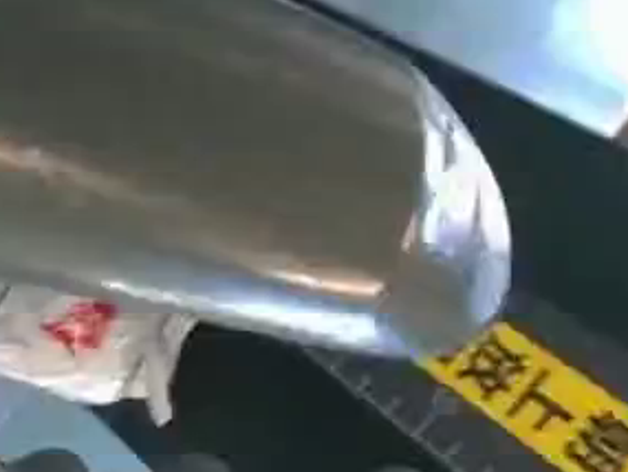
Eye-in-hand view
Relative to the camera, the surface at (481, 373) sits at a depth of 25.0cm.
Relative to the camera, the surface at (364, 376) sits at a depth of 26.1cm.
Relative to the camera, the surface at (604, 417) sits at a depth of 23.6cm.
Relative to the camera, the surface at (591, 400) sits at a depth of 23.8cm.
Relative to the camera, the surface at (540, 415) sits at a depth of 24.1cm.
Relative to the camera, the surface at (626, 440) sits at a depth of 23.2cm.
